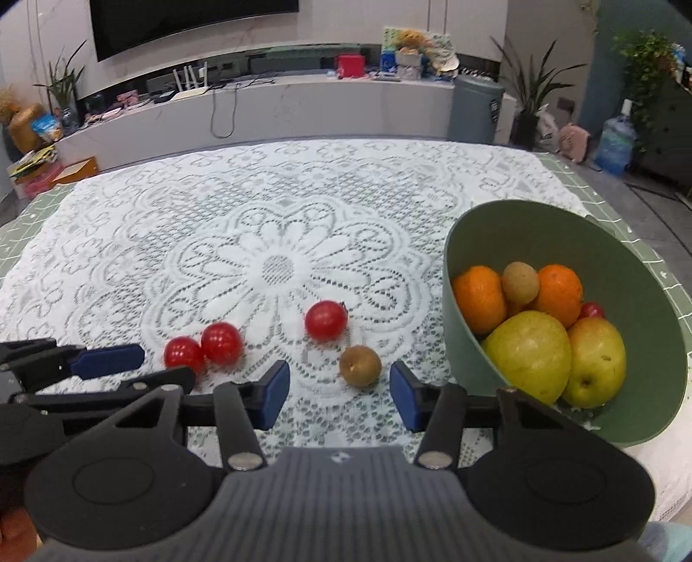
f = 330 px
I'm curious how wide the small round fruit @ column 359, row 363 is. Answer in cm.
2.7 cm

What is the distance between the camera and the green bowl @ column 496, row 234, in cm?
22.5 cm

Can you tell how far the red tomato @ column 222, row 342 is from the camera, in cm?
20.5 cm

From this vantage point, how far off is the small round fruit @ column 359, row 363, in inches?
7.7 in

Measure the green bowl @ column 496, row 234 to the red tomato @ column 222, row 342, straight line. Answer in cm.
21.3 cm

